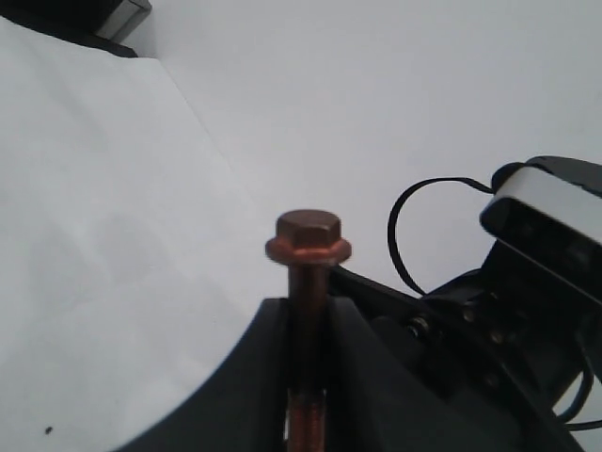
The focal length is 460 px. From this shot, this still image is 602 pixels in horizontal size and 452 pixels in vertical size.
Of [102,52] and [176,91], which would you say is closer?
[102,52]

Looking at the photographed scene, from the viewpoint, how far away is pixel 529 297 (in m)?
0.211

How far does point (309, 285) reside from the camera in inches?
4.02

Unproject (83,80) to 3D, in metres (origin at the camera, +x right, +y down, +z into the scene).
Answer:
(-0.242, -0.139, 0.519)

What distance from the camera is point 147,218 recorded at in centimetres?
46.2

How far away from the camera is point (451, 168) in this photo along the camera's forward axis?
0.618 meters

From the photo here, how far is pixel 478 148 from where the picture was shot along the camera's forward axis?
606 mm

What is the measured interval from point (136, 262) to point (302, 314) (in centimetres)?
34.1

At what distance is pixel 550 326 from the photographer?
0.679 feet

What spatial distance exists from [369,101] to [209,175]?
243 mm

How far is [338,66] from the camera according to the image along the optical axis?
64.6 centimetres

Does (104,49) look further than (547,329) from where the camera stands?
Yes

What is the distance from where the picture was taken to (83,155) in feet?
1.440

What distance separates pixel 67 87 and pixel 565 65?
568 mm

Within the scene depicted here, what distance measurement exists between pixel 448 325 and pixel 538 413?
4.5cm

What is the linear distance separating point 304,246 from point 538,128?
22.61 inches

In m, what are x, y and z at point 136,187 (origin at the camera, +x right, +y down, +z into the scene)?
(-0.169, -0.019, 0.478)

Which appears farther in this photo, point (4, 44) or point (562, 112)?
point (562, 112)

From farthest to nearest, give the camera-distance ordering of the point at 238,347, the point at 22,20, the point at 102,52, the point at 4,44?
the point at 102,52 → the point at 22,20 → the point at 4,44 → the point at 238,347

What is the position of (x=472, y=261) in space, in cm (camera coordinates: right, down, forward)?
(22.9, 7.4, 62.5)

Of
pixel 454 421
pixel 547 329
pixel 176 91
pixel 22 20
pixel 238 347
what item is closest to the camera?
pixel 454 421

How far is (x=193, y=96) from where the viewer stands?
0.718 m

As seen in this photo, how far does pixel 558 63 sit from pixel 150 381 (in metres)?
0.563
